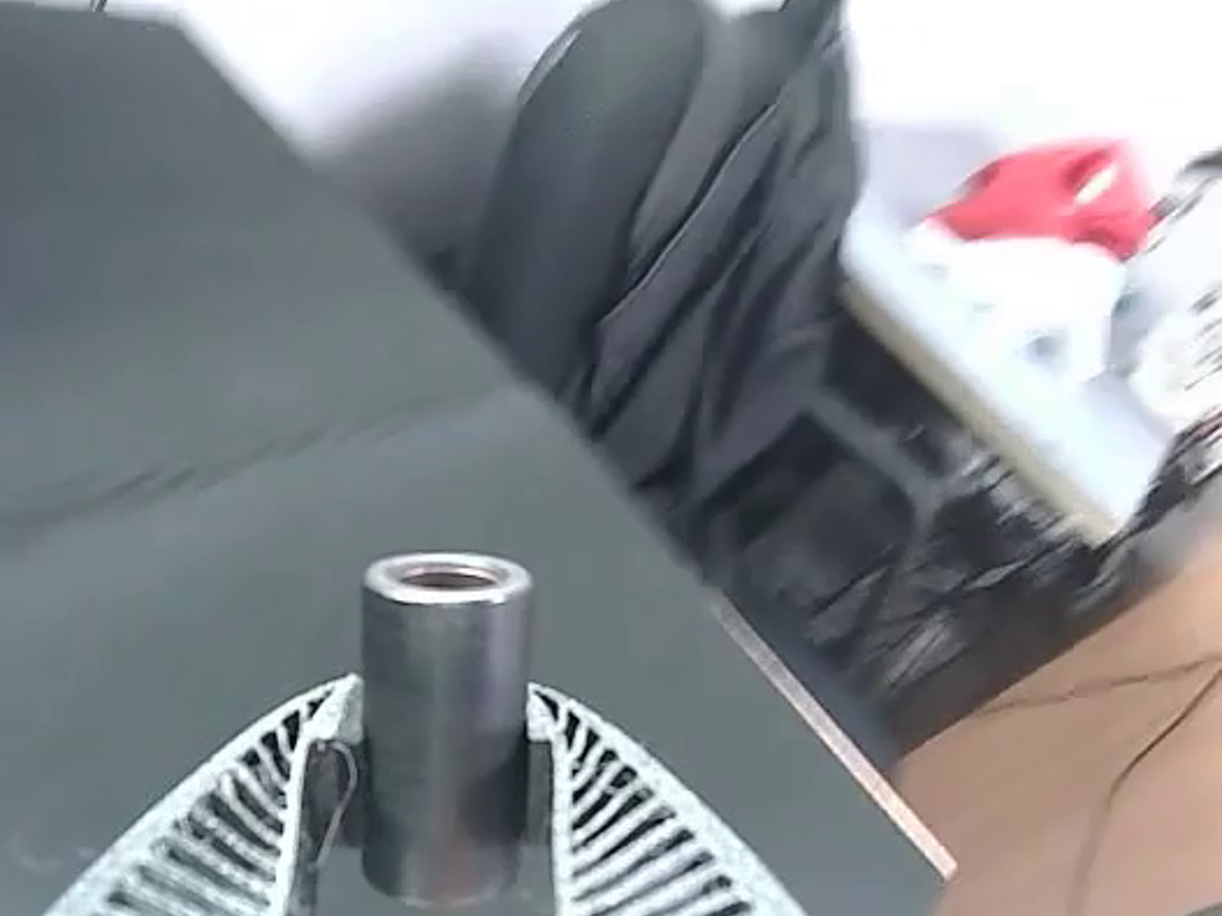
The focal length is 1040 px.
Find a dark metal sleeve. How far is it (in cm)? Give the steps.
Location: (446, 618)
Endpoints: (365, 730), (525, 730)
Span in the image = 525 - 365 = 160 px
Physical span ≈ 1.9 cm
Distance = focal length × physical span / span in the image = 1040 × 1.9 / 160 = 12.3 cm
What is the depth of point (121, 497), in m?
0.356
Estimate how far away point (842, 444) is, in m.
1.074
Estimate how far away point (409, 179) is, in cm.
90.2
